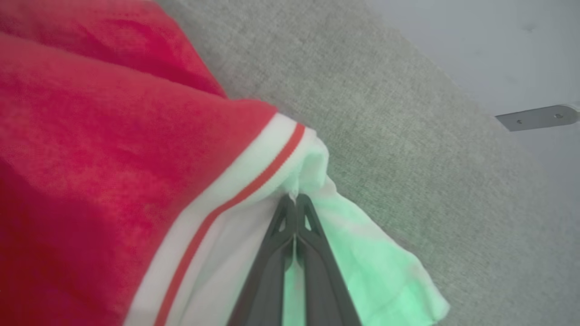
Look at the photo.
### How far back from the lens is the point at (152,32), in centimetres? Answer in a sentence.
In this image, the depth of the point at (152,32) is roughly 8.6 centimetres.

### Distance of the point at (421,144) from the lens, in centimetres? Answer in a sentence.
The point at (421,144) is at a depth of 12.0 centimetres.

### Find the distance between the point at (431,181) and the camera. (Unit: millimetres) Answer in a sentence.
The point at (431,181) sits 122 millimetres from the camera.

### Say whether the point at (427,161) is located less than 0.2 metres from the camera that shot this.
yes

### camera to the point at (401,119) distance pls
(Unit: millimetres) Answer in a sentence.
Relative to the camera, the point at (401,119) sits at a depth of 117 millimetres.

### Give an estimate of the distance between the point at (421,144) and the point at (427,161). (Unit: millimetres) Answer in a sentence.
Measured point to point, the point at (421,144) and the point at (427,161) are 10 millimetres apart.

